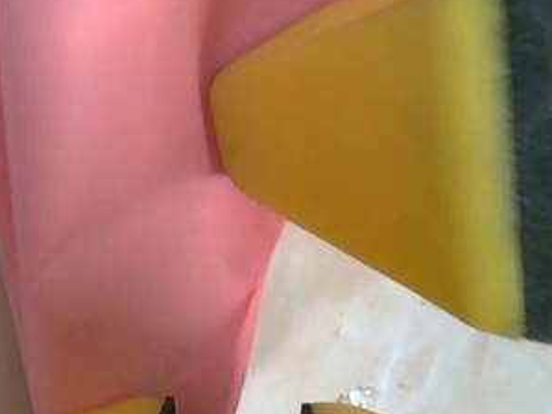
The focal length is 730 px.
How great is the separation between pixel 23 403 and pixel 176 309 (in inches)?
0.88

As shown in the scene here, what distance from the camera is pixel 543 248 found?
0.059 meters

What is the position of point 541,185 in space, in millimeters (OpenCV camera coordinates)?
(20, -2, 57)

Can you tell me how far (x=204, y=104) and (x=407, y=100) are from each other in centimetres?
3.9

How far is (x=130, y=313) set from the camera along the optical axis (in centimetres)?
9.3

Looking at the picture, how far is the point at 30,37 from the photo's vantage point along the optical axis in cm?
8.0

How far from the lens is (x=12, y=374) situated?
0.284 feet

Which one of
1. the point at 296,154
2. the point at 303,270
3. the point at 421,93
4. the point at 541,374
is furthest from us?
the point at 541,374

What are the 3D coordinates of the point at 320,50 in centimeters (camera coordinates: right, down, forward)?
(0.4, -1.5, 7.0)

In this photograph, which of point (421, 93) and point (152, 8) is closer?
point (421, 93)

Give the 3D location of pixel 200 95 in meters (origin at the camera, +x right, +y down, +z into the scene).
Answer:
(-0.010, -0.014, 0.093)

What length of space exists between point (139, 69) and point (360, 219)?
0.034 metres

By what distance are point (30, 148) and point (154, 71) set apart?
0.018 m

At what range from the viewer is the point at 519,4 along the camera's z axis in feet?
0.170

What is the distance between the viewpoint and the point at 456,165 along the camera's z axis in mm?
59

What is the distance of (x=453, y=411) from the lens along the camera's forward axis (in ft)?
0.485

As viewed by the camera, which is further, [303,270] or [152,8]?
[303,270]

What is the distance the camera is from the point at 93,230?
8.8 centimetres

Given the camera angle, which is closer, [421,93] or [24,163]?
[421,93]

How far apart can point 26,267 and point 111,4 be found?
3.3cm

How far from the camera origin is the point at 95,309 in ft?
0.296

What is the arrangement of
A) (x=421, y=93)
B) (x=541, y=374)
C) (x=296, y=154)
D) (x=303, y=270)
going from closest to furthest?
(x=421, y=93) → (x=296, y=154) → (x=303, y=270) → (x=541, y=374)
